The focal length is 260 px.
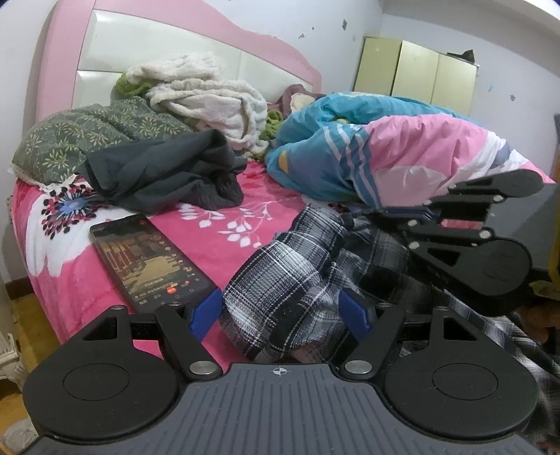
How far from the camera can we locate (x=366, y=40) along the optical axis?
1.82 metres

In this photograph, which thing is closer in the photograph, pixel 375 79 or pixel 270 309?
pixel 270 309

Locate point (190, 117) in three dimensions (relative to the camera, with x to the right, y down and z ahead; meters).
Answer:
(-0.223, -0.279, 0.575)

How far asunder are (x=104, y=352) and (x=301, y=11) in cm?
169.3

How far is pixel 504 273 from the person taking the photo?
98 mm

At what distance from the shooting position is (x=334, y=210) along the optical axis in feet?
1.70

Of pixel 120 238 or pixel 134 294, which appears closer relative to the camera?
pixel 134 294

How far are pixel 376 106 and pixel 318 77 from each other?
41.78 inches

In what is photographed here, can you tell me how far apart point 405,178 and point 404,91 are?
187.1 cm

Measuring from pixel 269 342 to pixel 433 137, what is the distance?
0.45m

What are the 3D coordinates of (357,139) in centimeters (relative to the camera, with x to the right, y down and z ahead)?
(12.1, -14.6, 38.9)

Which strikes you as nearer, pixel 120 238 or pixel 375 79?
pixel 120 238

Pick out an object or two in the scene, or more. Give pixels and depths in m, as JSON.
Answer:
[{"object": "plaid garment", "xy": [290, 280], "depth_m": 0.154}, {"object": "phone", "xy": [147, 259], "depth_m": 0.223}, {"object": "bed", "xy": [245, 217], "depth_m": 0.378}]

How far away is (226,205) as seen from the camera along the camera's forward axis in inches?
15.79

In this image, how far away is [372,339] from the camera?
2.91 inches

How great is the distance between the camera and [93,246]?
0.730 ft

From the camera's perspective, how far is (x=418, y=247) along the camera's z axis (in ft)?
0.51

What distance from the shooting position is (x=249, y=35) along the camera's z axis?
2.922ft
